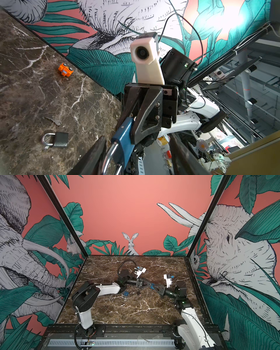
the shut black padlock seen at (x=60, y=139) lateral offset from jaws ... left: 7.1 inches
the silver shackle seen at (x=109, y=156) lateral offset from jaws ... left: 0.9 inches
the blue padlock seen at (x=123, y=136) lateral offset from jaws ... left: 0.5 inches
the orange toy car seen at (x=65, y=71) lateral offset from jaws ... left: 10.1 inches
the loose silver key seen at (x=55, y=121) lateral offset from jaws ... left: 8.4 inches
